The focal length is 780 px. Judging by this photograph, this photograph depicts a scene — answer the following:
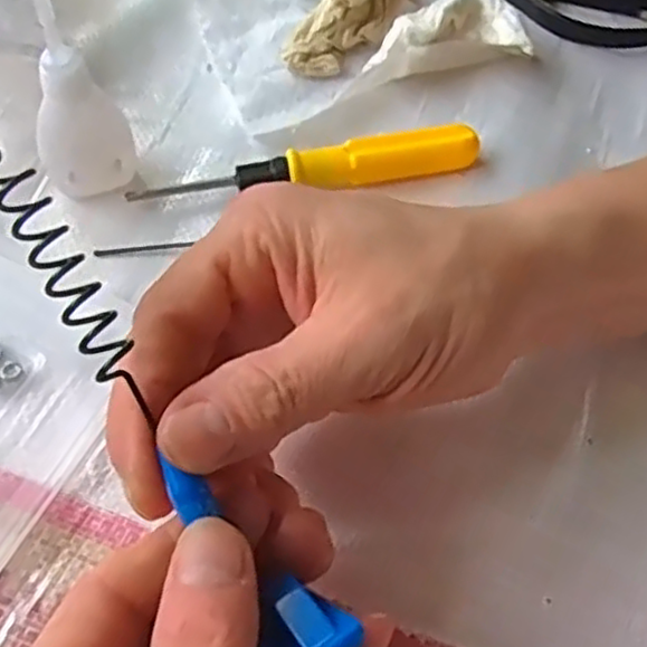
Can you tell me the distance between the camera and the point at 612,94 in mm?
363

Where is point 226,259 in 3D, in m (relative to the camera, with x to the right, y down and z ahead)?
(-0.026, -0.017, 0.207)

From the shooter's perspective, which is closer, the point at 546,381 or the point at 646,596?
the point at 646,596

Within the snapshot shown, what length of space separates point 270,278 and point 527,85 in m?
0.210

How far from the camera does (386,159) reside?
0.317m

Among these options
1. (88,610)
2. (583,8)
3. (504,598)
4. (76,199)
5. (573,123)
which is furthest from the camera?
(583,8)

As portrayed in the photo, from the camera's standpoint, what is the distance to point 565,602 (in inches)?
9.54

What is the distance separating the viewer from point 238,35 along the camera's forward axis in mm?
373

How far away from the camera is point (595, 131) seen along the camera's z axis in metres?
0.352

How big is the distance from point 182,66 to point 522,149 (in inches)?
6.44

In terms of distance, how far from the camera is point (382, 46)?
1.158 feet

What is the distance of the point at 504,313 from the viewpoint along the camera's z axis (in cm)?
20.9

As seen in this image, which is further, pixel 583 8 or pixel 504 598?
pixel 583 8

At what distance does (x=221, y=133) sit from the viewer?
0.341m

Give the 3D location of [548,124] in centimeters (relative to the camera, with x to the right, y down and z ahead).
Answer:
(10.2, -9.0, 34.8)

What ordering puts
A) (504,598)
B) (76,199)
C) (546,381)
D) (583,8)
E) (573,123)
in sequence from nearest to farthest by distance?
(504,598) → (546,381) → (76,199) → (573,123) → (583,8)

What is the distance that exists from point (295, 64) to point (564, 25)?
137mm

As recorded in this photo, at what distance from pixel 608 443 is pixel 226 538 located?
15.0 centimetres

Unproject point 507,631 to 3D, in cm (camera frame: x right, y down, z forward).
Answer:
(5.5, 9.2, 23.6)

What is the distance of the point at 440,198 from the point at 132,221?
127mm

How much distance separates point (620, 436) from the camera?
0.274m

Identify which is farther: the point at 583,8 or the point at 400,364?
the point at 583,8

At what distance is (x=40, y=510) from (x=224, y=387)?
10.0 cm
